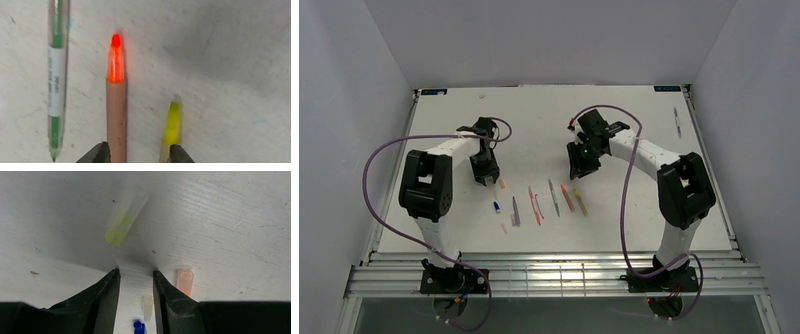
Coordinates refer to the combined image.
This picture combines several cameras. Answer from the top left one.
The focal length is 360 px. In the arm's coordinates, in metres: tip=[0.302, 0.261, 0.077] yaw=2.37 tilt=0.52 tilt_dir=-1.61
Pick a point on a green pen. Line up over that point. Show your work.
Green pen: pixel (56, 44)
Where the gripper would land: (178, 97)
Error right in the picture: about -0.069 m
Error up in the picture: about 0.024 m
Picture right, in the arm's axes = (cos(yaw), sin(yaw)) = (cos(2.37), sin(2.37)) = (-0.717, 0.697)
Picture up, in the arm's axes = (-sin(yaw), cos(yaw)) = (-0.697, -0.717)
Move = error right * picture right + error up * picture up = -0.069 * (-0.717, 0.697) + 0.024 * (-0.697, -0.717) = (0.033, -0.065) m
Goal = tip + move = (0.302, 0.261) + (0.033, -0.065) = (0.335, 0.196) m
Length of the move = sqrt(0.033^2 + (-0.065)^2) = 0.073 m
Lined up before moving (within 0.02 m)? 0.073 >= 0.02, so no
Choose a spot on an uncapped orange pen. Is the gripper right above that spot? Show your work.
Uncapped orange pen: pixel (118, 113)
Where the gripper would land: (178, 97)
Error right in the picture: about -0.034 m
Error up in the picture: about -0.014 m
Picture right, in the arm's axes = (cos(yaw), sin(yaw)) = (cos(2.37), sin(2.37)) = (-0.717, 0.697)
Picture up, in the arm's axes = (-sin(yaw), cos(yaw)) = (-0.697, -0.717)
Move = error right * picture right + error up * picture up = -0.034 * (-0.717, 0.697) + (-0.014) * (-0.697, -0.717) = (0.034, -0.014) m
Goal = tip + move = (0.302, 0.261) + (0.034, -0.014) = (0.336, 0.247) m
Length of the move = sqrt(0.034^2 + (-0.014)^2) = 0.037 m
Lined up (within 0.02 m)? 0.037 >= 0.02, so no
